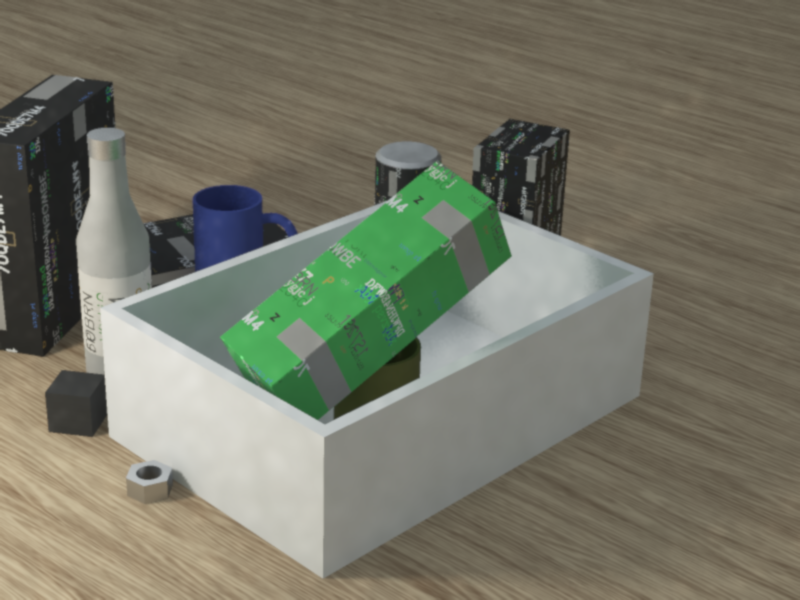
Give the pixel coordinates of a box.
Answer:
(371, 293)

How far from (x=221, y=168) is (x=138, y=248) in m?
0.534

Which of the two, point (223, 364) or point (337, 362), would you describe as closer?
point (337, 362)

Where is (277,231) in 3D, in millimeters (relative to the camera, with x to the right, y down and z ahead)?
(-129, -72, 1581)

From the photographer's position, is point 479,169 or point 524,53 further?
point 524,53

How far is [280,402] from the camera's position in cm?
106.7

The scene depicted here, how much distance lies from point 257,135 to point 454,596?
92.7 centimetres

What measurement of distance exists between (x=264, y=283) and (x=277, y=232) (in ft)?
0.945

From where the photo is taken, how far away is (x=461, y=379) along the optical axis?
1122mm

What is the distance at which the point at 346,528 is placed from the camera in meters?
1.082

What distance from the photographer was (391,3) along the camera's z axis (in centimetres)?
240.9

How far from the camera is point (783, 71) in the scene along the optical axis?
2155 mm

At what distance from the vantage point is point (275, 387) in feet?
3.589

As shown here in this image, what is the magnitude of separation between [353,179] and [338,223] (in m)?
0.411

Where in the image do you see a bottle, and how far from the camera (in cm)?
(109, 241), 123.4 cm

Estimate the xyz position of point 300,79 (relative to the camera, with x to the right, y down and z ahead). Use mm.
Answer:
(-137, -303, 2063)

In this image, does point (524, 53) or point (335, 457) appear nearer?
point (335, 457)

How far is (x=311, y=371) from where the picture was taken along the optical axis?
111.1cm

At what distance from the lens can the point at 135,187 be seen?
5.613 feet
